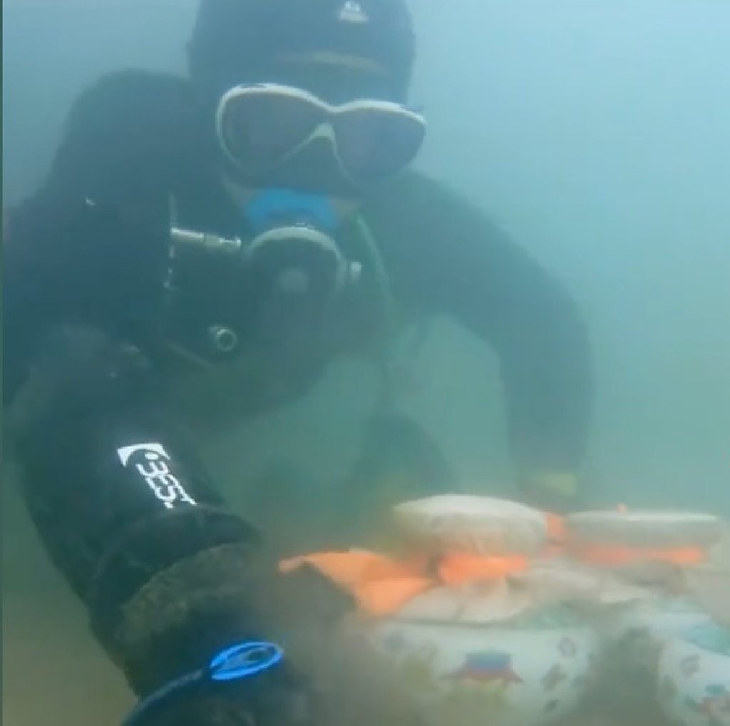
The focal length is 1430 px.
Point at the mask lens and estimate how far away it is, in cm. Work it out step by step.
Position in the image: (265, 127)
Edges: (220, 140), (321, 110)
Apparent size = √((321 − 220)² + (140 − 110)²) = 105 px
Actual size ≈ 8.0 cm
Distance from the camera = focal length × actual size ÷ apparent size = 1430 × 8.0 ÷ 105 = 109.0 cm
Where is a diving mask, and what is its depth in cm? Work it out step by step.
Position in the image: (309, 121)
Edges: (216, 121), (422, 142)
Apparent size = √((422 − 216)² + (142 − 121)²) = 207 px
Actual size ≈ 15.9 cm
Distance from the camera = focal length × actual size ÷ apparent size = 1430 × 15.9 ÷ 207 = 109.8 cm
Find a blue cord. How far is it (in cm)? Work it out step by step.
Position in the image: (214, 672)
Edges: (122, 722), (278, 646)
Apparent size = √((278 − 122)² + (722 − 646)²) = 174 px
Actual size ≈ 10.0 cm
Distance from the camera = focal length × actual size ÷ apparent size = 1430 × 10.0 ÷ 174 = 82.2 cm
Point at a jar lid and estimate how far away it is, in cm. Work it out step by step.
Position in the image: (470, 525)
Edges: (392, 518), (547, 531)
Apparent size = √((547 − 392)² + (531 − 518)²) = 156 px
Actual size ≈ 10.7 cm
Distance from the camera = focal length × actual size ÷ apparent size = 1430 × 10.7 ÷ 156 = 98.1 cm
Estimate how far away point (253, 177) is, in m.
1.10
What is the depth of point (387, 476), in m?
1.15
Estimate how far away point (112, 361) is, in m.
1.00
